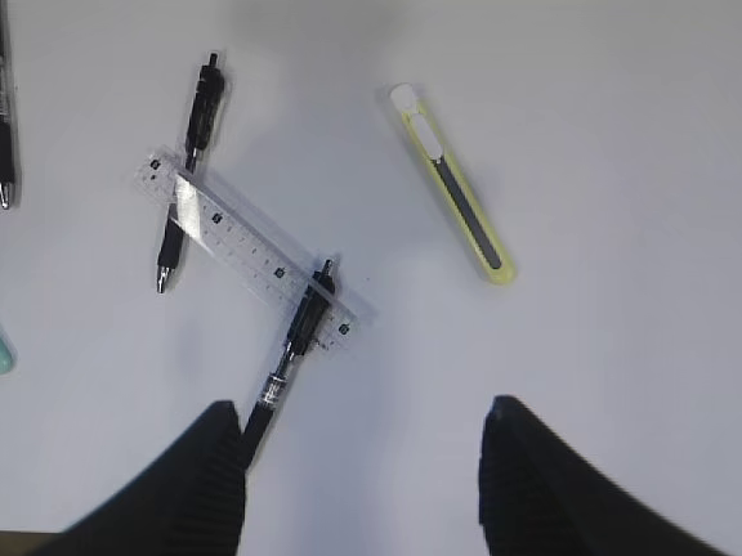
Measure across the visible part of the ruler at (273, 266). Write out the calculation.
Actual size ≈ 16.1 cm
Edge pixels: (148, 157), (352, 335)
Apparent size = √((352 - 148)² + (335 - 157)²) = 271 px
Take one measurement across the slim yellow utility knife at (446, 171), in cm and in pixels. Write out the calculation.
Actual size ≈ 12.8 cm
Edge pixels: (398, 85), (507, 282)
Apparent size = √((507 - 398)² + (282 - 85)²) = 225 px
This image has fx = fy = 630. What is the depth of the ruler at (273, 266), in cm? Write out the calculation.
Distance from the camera = focal length × actual size / apparent size = 630 × 16.1 / 271 = 37.4 cm
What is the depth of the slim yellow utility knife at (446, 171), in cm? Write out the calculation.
Distance from the camera = focal length × actual size / apparent size = 630 × 12.8 / 225 = 35.8 cm
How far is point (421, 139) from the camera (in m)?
0.359
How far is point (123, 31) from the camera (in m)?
0.395
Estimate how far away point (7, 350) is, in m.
0.392
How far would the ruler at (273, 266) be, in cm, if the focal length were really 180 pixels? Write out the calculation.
Distance from the camera = focal length × actual size / apparent size = 180 × 16.1 / 271 = 10.7 cm
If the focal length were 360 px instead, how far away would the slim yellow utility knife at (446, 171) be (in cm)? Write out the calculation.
Distance from the camera = focal length × actual size / apparent size = 360 × 12.8 / 225 = 20.5 cm
